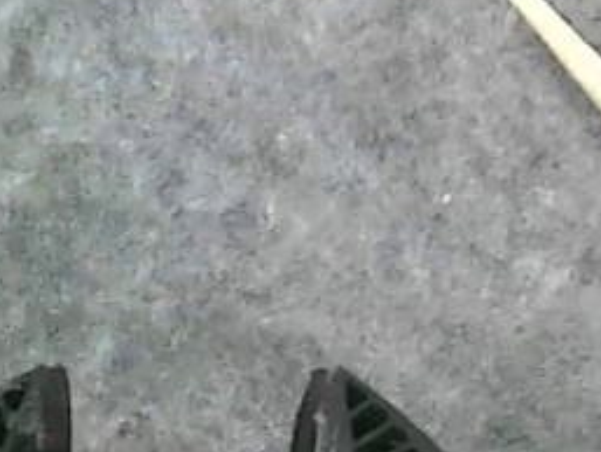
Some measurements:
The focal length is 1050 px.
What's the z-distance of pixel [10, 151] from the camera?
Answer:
19 cm
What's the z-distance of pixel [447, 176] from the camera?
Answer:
19 cm
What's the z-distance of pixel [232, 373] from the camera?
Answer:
18 cm
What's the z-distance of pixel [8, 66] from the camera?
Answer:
19 cm
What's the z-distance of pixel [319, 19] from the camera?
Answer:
20 cm
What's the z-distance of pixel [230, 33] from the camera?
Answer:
20 cm
